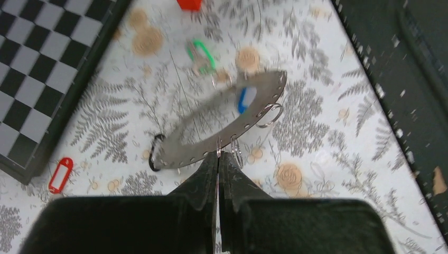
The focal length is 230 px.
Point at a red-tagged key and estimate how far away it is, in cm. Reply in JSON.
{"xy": [59, 178], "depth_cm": 29.5}
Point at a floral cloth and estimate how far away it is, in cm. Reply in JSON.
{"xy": [325, 154], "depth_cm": 24.2}
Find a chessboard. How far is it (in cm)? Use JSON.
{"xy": [56, 32], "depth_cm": 31.6}
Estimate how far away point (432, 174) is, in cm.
21.9
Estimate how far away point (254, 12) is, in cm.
28.7
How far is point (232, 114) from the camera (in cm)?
26.9
